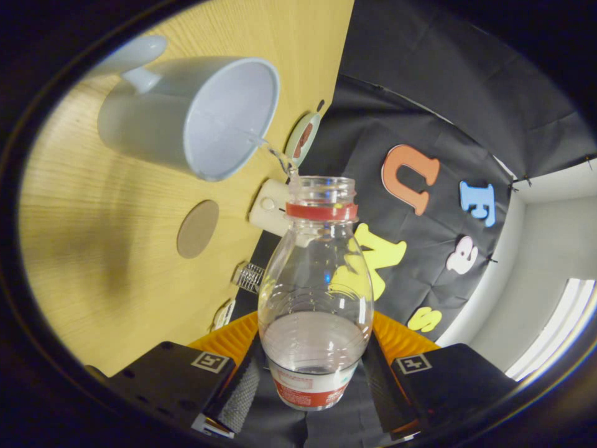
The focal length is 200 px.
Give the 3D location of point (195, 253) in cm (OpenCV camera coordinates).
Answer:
(-17.8, 5.6, 31.6)

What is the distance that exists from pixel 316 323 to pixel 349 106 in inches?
40.48

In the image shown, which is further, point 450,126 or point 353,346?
point 450,126

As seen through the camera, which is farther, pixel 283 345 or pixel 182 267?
pixel 182 267

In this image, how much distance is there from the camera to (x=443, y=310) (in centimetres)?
91.9

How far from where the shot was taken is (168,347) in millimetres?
62

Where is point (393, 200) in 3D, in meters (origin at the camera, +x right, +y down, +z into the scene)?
(0.427, -0.128, 0.842)

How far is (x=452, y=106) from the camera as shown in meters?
0.68

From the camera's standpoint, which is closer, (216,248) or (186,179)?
(186,179)

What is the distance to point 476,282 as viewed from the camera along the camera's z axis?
912 millimetres

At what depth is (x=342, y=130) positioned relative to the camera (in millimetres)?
800

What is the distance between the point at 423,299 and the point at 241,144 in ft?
3.94

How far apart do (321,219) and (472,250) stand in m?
1.32

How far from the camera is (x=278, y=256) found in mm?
97

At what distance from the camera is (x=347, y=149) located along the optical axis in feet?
2.65

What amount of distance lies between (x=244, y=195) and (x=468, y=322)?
1781mm

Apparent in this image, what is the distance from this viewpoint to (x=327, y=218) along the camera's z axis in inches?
3.37

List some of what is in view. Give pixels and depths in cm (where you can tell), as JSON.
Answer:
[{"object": "wooden table", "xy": [98, 249]}, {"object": "clear bottle", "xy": [315, 292]}, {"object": "white cup", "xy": [191, 115]}, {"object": "round coaster", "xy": [198, 228], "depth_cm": 29.4}]
